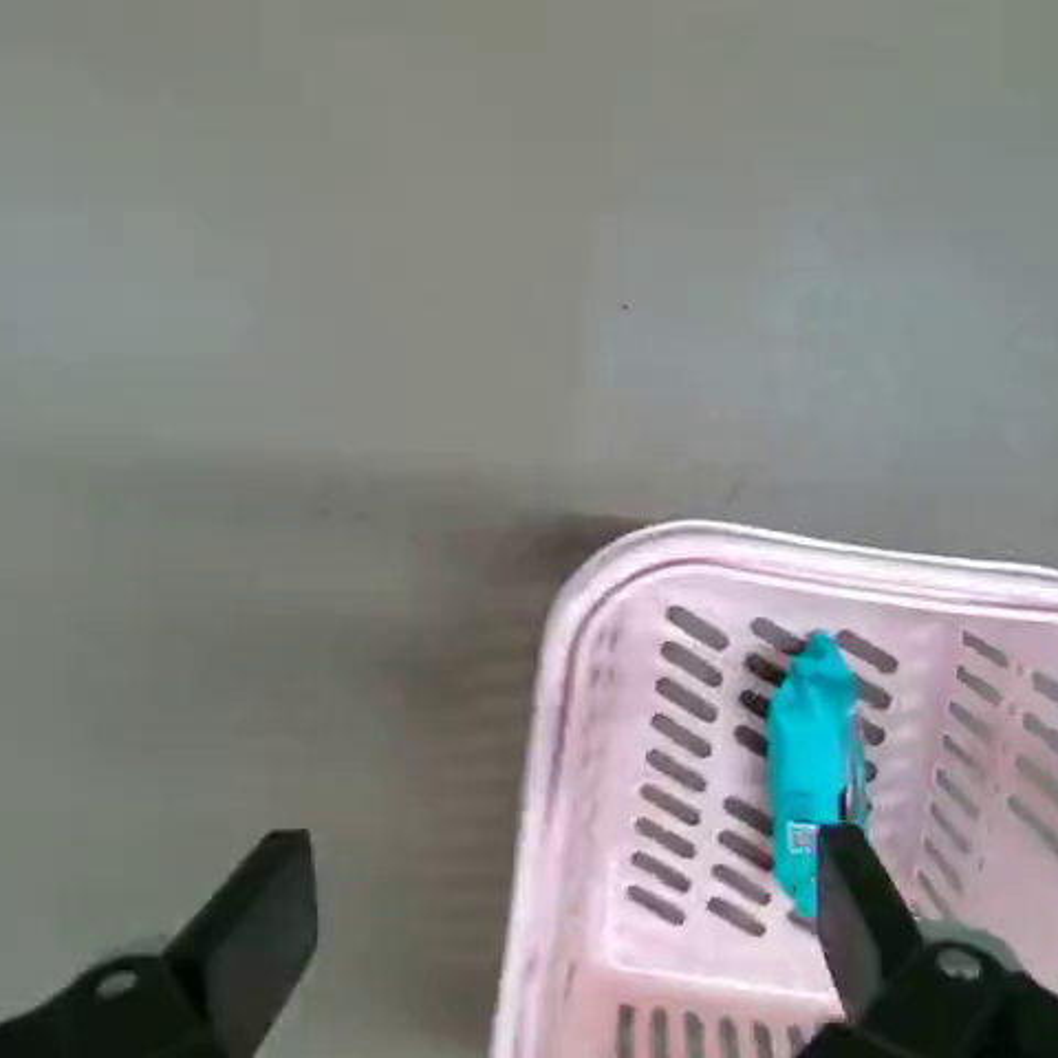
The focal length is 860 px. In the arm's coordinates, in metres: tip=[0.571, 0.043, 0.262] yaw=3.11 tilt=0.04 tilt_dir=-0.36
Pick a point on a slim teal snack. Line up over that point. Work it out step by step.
Slim teal snack: at (816, 743)
Where the gripper would land: (626, 591)
Gap right in the picture: about 0.084 m
Gap up in the picture: about -0.058 m
Picture right, in the arm's axes = (cos(yaw), sin(yaw)) = (cos(3.11), sin(3.11)) = (-1.000, 0.032)
Picture up, in the arm's axes = (-sin(yaw), cos(yaw)) = (-0.032, -1.000)
Move = gap right * picture right + gap up * picture up = 0.084 * (-1.000, 0.032) + (-0.058) * (-0.032, -1.000) = (-0.082, 0.061) m
Goal = tip + move = (0.571, 0.043) + (-0.082, 0.061) = (0.489, 0.104) m
Distance to move = sqrt((-0.082)^2 + 0.061^2) = 0.102 m
Lined up already (within 0.02 m)? 0.102 >= 0.02, so no
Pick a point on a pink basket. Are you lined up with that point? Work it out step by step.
Pink basket: at (1026, 715)
Where the gripper would land: (626, 591)
Gap right in the picture: about 0.156 m
Gap up in the picture: about -0.034 m
Picture right, in the arm's axes = (cos(yaw), sin(yaw)) = (cos(3.11), sin(3.11)) = (-1.000, 0.032)
Picture up, in the arm's axes = (-sin(yaw), cos(yaw)) = (-0.032, -1.000)
Move = gap right * picture right + gap up * picture up = 0.156 * (-1.000, 0.032) + (-0.034) * (-0.032, -1.000) = (-0.155, 0.039) m
Goal = tip + move = (0.571, 0.043) + (-0.155, 0.039) = (0.416, 0.082) m
Distance to move = sqrt((-0.155)^2 + 0.039^2) = 0.160 m
Lined up (within 0.02 m)? 0.160 >= 0.02, so no
